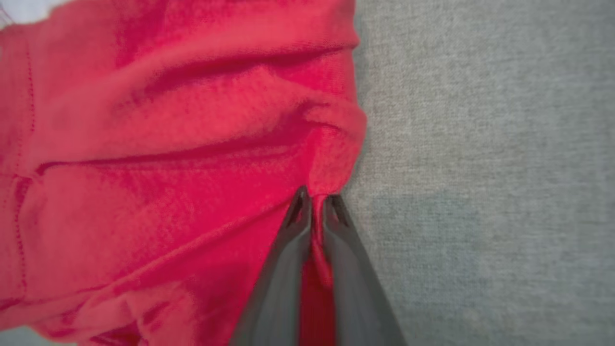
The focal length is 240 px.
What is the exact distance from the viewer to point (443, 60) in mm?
94

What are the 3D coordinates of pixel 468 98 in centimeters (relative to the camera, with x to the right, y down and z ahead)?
(6.3, -2.9, 9.0)

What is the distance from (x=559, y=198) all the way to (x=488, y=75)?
0.05 metres

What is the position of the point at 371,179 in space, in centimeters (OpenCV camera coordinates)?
(2.6, 0.3, 9.7)

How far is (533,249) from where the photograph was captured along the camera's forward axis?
80 millimetres

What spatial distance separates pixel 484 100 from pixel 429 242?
58 mm

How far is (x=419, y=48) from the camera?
9.7 cm

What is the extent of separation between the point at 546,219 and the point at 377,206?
0.06 meters

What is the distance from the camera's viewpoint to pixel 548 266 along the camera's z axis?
78mm

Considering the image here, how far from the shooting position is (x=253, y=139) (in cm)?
10.6

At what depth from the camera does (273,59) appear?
0.11 m

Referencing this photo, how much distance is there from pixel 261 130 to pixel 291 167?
21 millimetres

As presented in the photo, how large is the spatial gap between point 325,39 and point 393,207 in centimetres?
7.6

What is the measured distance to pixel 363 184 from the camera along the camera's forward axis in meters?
0.10

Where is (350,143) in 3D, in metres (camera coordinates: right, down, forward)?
(0.018, -0.012, 0.097)

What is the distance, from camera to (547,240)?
0.08 metres

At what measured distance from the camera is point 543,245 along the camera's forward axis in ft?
0.26
